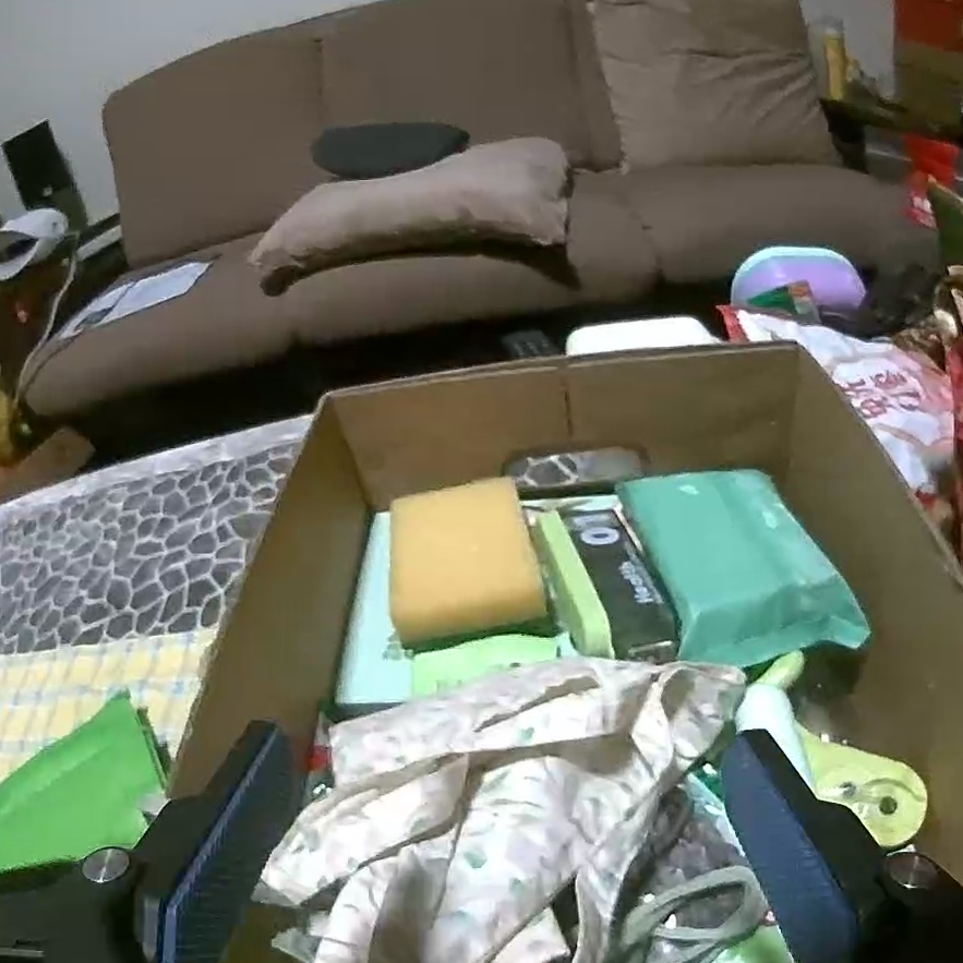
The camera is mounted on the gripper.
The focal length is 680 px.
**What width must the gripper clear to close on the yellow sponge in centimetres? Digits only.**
7.2

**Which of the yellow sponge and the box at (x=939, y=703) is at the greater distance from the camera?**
yellow sponge

